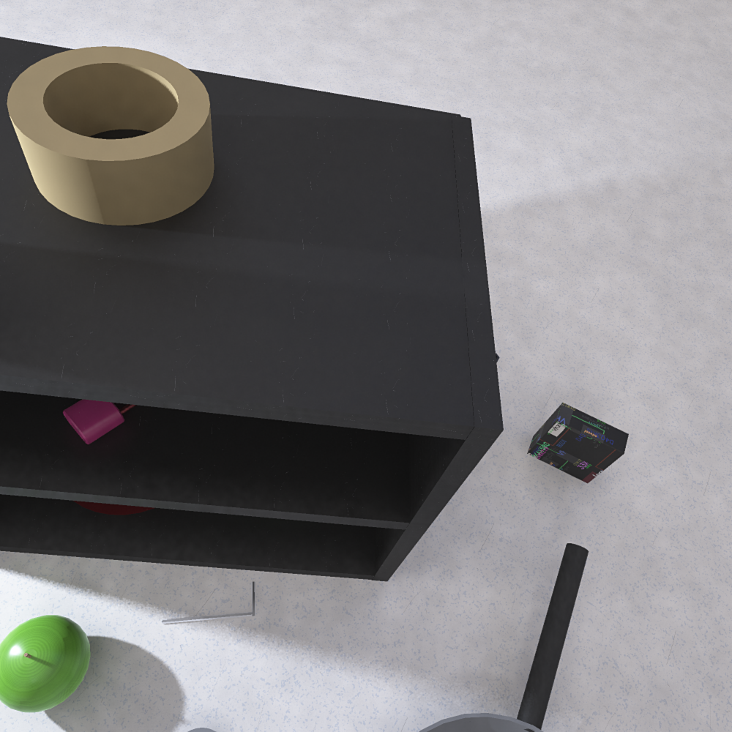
Euclidean the spot at pixel (86, 108)–the spot at pixel (50, 651) (m) = 0.413
lens-to-hex key at (218, 616) distance (m) = 0.565
dist the hex key at (218, 616) to the box at (577, 443) (m) = 0.419
the spot at pixel (86, 108) camera range (m) = 0.390
